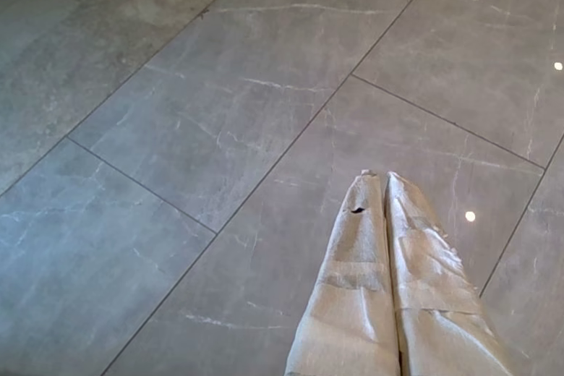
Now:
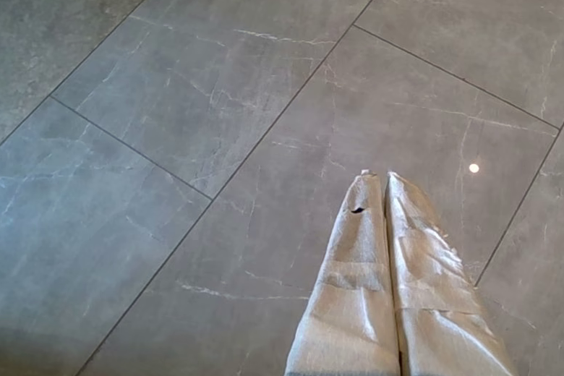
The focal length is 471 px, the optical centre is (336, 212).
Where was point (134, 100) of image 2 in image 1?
[145, 141]
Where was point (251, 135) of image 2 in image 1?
[255, 173]
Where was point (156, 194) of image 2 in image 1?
[163, 228]
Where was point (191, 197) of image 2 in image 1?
[196, 231]
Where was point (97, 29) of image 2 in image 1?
[113, 77]
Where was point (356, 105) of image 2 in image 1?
[353, 147]
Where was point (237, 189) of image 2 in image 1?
[241, 223]
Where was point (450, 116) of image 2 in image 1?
[442, 156]
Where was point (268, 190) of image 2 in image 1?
[270, 224]
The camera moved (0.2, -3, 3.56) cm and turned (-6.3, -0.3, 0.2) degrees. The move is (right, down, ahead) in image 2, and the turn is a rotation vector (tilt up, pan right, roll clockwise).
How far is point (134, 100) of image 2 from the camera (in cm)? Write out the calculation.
Same point in image 1: (145, 141)
Lens distortion: small
With the camera's turn undone = (145, 141) rotated by (6.3, 0.3, -0.2) degrees = (143, 88)
Disparity in y = 88 - 100 = -12 px
Pixels from centre = 88 - 212 = -124 px
Depth = (focal length * move down - pixels from centre * move ahead) / disparity = (471 * (-3) - (-124) * 3.56) / (-12) = (-1413 - (-441.44)) / (-12) = -971.56 / (-12) = 81.0 cm
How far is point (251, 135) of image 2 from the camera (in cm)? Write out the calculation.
Same point in image 1: (255, 173)
Lens distortion: small
With the camera's turn undone = (255, 173) rotated by (6.3, 0.3, -0.2) degrees = (256, 121)
Disparity in y = 121 - 135 = -14 px
Pixels from centre = 121 - 212 = -91 px
Depth = (focal length * move down - pixels from centre * move ahead) / disparity = (471 * (-3) - (-91) * 3.56) / (-14) = (-1413 - (-323.96)) / (-14) = -1089.04 / (-14) = 77.8 cm
